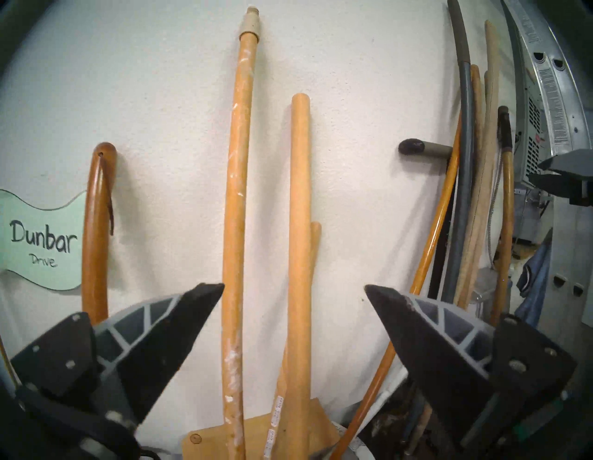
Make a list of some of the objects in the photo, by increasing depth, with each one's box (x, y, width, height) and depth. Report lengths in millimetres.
wooden pole: [81, 142, 36, 183], 239 mm
wooden pole: [221, 7, 38, 453], 248 mm
wooden pole: [287, 93, 24, 367], 267 mm
wooden pole: [263, 222, 59, 236], 333 mm
wooden pole: [455, 21, 45, 287], 482 mm
dark gray pole: [441, 0, 33, 303], 487 mm
wooden board: [182, 398, 157, 62], 498 mm
brown wooden cane: [470, 64, 14, 100], 510 mm
white pipe: [356, 366, 52, 70], 529 mm
brown wooden cane: [489, 149, 25, 178], 596 mm
black handle: [498, 106, 14, 46], 627 mm

